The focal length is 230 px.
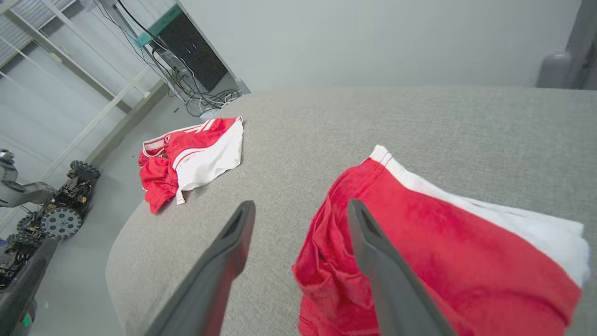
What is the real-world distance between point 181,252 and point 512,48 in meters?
0.639

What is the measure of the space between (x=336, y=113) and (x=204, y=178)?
0.230 m

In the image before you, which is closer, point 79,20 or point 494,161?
point 494,161

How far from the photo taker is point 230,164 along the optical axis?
0.360 meters

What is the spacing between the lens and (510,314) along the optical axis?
13.1cm

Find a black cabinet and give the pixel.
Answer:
(196,61)

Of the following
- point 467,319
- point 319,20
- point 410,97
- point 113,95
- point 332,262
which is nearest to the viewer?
point 467,319

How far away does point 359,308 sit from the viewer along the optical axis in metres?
0.168

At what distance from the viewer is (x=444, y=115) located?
10.60 inches

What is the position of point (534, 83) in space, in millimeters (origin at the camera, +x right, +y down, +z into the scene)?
(456, -159, 415)

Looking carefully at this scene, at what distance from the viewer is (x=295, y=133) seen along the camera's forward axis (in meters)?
0.356

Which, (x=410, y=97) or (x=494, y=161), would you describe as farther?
(x=410, y=97)

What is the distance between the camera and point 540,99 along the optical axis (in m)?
0.237

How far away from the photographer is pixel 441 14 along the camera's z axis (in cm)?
41.6

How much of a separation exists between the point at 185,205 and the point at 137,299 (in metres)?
0.135

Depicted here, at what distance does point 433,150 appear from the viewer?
0.786 ft

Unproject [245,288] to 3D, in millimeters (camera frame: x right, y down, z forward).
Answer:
(-50, 120, 225)

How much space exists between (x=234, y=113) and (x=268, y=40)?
0.343 metres

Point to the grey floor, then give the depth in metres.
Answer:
(109, 182), 1.649 metres

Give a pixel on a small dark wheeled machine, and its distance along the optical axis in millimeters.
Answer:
(65, 210), 1368 millimeters
